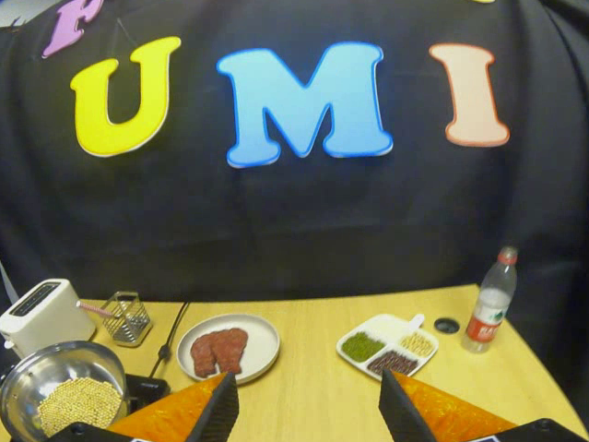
Input: Please give distance of the spot at (x=289, y=126) from the cooktop seen at (x=146, y=389). (in millimeters)
Output: 621 mm
Input: Please give distance of the spot at (x=85, y=198) from the spot at (x=103, y=124). (in millimeters)
Output: 231 mm
Input: Please give distance of the spot at (x=103, y=279) from the spot at (x=502, y=214). (in millimeters)
Output: 1103 mm
Input: Please give distance of the spot at (x=203, y=197) from the spot at (x=420, y=63). (in millimeters)
Output: 612 mm
Input: Which is nearer to us in this shot, the cooktop seen at (x=146, y=389) or the spot at (x=289, y=126)?
Output: the cooktop seen at (x=146, y=389)
Input: Is the spot at (x=103, y=124) located more distant from the camera compared to the spot at (x=103, y=279)?
Output: no
Input: Would you say the spot at (x=85, y=198) or the spot at (x=420, y=63) is farther from the camera?
Output: the spot at (x=85, y=198)
